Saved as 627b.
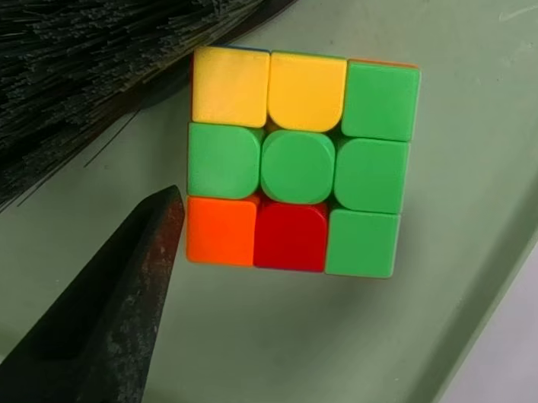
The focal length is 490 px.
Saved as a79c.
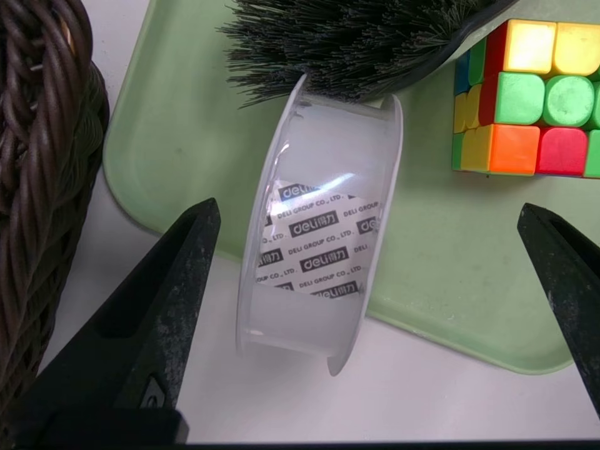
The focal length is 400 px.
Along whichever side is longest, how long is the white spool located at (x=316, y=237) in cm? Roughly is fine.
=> It's about 8cm long.
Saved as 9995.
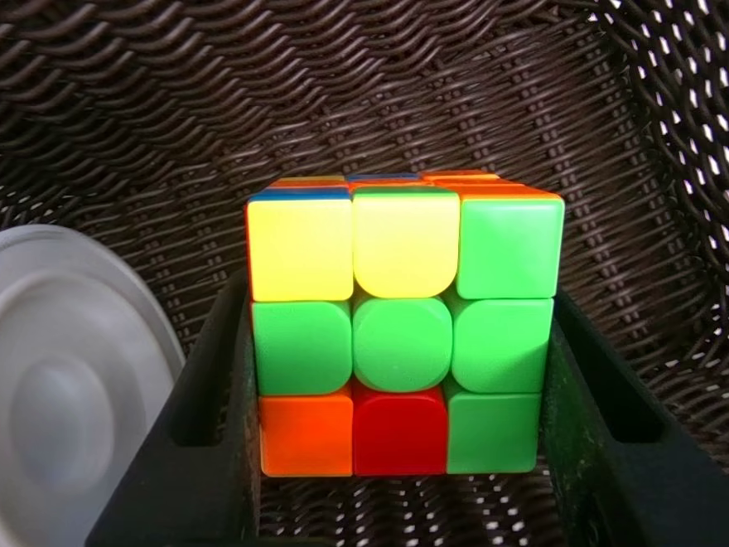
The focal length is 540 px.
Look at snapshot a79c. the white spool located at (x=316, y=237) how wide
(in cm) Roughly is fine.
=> About 4cm across.
